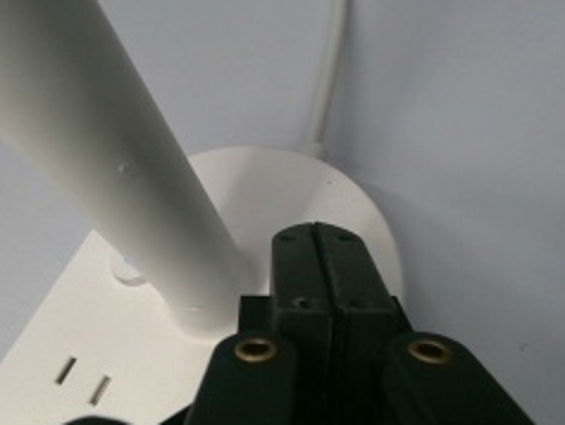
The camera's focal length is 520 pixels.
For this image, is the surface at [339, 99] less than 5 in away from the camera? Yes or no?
no
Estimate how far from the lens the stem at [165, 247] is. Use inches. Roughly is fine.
4 in
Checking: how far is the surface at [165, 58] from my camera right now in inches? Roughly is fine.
9 in
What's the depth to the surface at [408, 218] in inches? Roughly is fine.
7 in
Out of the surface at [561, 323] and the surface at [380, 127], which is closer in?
the surface at [561, 323]
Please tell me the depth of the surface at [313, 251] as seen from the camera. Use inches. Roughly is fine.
4 in
